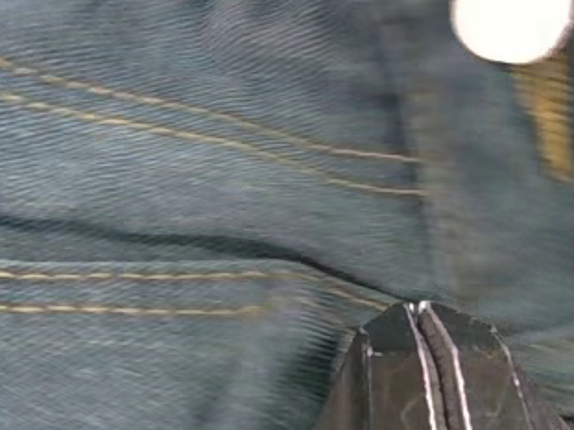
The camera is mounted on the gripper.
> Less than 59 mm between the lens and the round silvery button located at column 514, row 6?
No
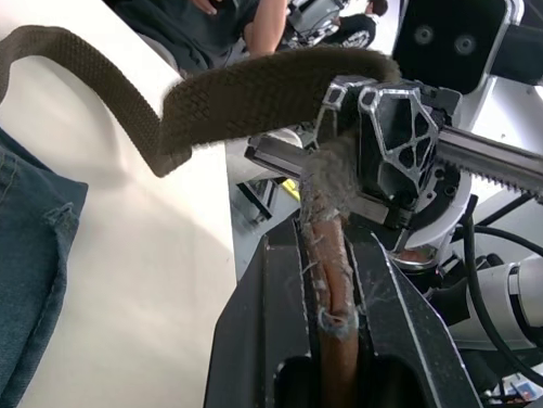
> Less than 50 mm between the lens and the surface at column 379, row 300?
No
